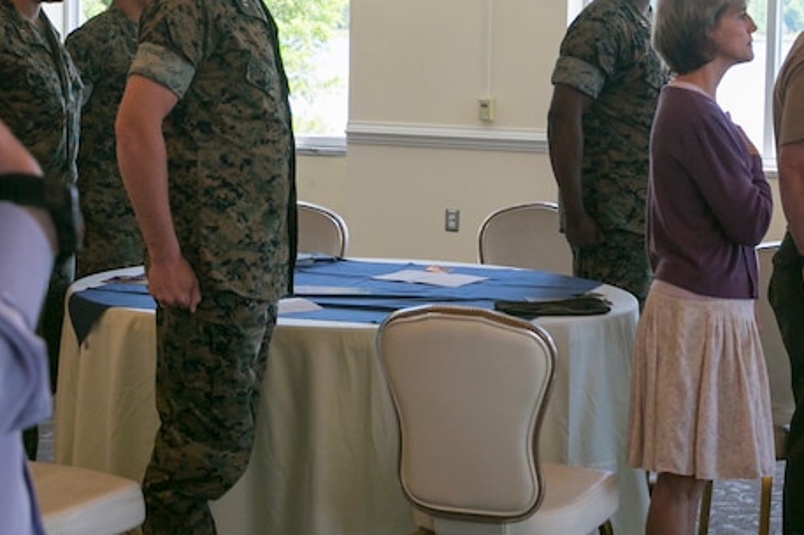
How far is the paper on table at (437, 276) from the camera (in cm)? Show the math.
Endpoints: (374, 277), (486, 278)
Physical size: about 32.5 cm
Size in pixels = sqrt((486 - 374)^2 + (278 - 277)^2) = 112 px
Focal length: about 1660 px
Distance from the camera = focal length * physical size / size in pixels = 1660 * 32.5 / 112 = 481.7 cm
